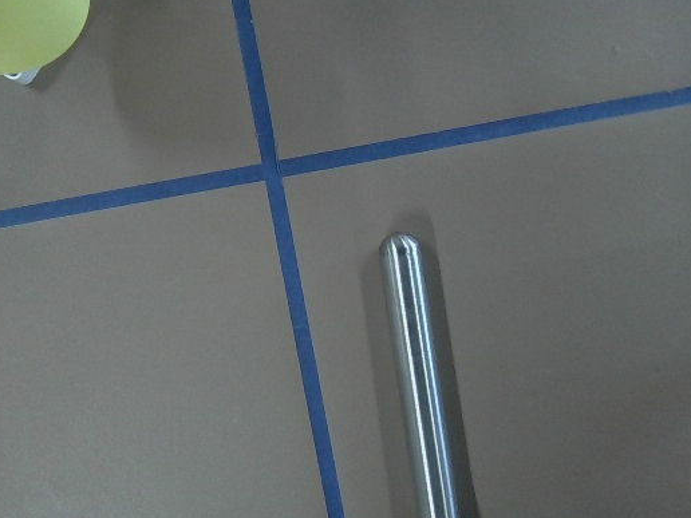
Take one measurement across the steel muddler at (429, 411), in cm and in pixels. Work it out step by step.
Actual size ≈ 2.4 cm
Edges: (404, 415), (445, 410)
Size in the image = √((445 − 404)² + (415 − 410)²) = 41 px
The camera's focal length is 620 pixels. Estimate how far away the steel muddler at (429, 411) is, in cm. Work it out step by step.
Depth = focal length × actual size ÷ size in the image = 620 × 2.4 ÷ 41 = 36.3 cm
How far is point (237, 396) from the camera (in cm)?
37.2
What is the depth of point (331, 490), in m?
0.38
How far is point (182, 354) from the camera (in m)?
0.37
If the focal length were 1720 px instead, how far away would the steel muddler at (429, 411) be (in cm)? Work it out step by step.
Depth = focal length × actual size ÷ size in the image = 1720 × 2.4 ÷ 41 = 100.7 cm
